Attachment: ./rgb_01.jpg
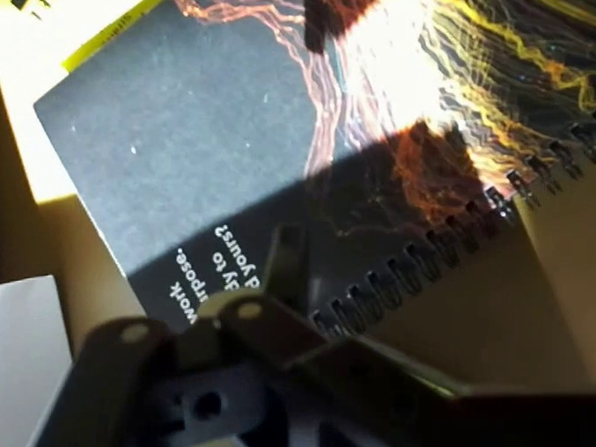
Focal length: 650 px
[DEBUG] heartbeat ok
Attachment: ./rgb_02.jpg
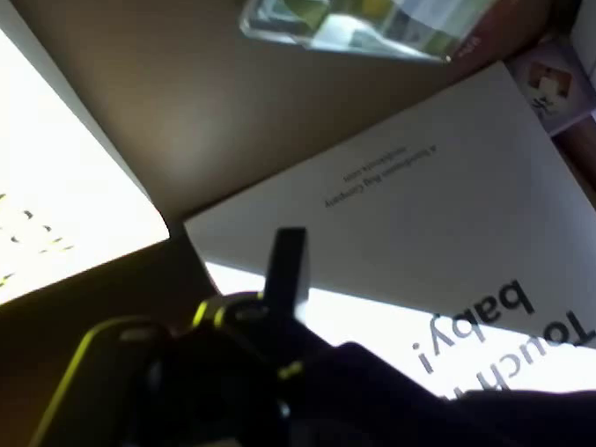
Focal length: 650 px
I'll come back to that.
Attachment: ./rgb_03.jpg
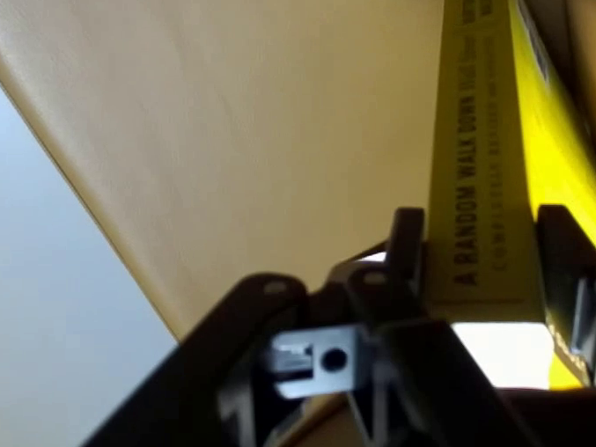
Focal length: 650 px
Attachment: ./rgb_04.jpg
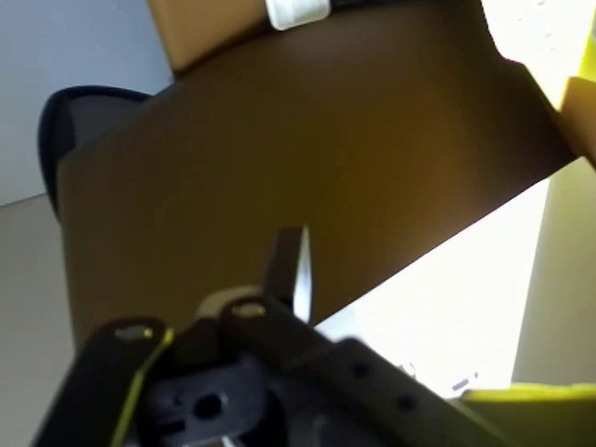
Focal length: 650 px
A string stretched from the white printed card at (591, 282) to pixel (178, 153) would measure 37.9 centimetres.
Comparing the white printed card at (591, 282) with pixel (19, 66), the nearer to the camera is the white printed card at (591, 282).
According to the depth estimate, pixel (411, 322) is 42.0 centimetres from the camera.
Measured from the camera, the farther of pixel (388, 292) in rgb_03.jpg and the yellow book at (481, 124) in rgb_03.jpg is the yellow book at (481, 124) in rgb_03.jpg.
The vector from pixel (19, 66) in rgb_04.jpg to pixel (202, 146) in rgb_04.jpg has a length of 179.8 centimetres.
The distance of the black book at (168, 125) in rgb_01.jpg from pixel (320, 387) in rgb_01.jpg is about 20.6 centimetres.
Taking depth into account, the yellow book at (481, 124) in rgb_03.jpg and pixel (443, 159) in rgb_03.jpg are 2.0 centimetres apart.
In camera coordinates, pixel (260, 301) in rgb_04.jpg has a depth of 12.1 centimetres.
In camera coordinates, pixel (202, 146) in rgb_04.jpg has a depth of 59.1 centimetres.
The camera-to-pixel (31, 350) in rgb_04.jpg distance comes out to 245.8 centimetres.
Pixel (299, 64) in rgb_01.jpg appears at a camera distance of 25.2 centimetres.
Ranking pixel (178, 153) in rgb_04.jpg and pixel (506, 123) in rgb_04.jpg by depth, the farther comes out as pixel (178, 153) in rgb_04.jpg.
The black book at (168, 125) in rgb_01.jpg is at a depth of 27.8 centimetres.
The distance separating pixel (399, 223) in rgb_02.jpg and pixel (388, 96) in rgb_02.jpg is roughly 7.7 centimetres.
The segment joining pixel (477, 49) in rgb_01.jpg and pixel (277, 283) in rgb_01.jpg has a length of 13.4 centimetres.
